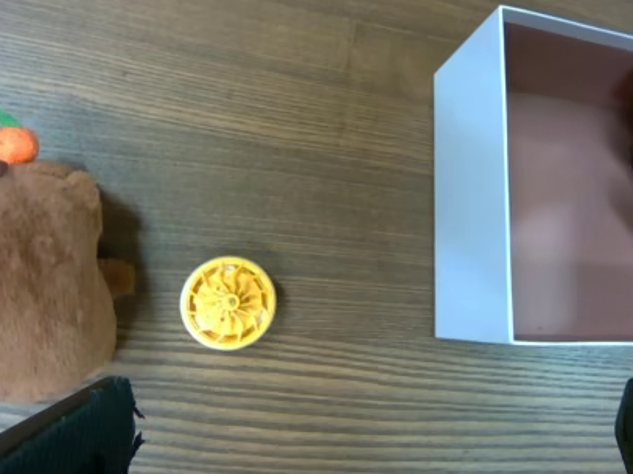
Which would the camera see as farther away: the point at (137, 467) or the point at (594, 95)? The point at (594, 95)
Which is the closer of the two, the point at (64, 278) or the point at (223, 125)? The point at (64, 278)
Report the depth value at the point at (16, 125). (in cm) Approx. 30.1cm
How far is the point at (78, 34) from where the picture was taken? (in cm) Approx. 31.7cm
What's the distance between the point at (78, 34) and the point at (137, 467)? (in cm) Approx. 25.1cm
distance from camera to the point at (238, 118)? (in cm) Approx. 32.8cm
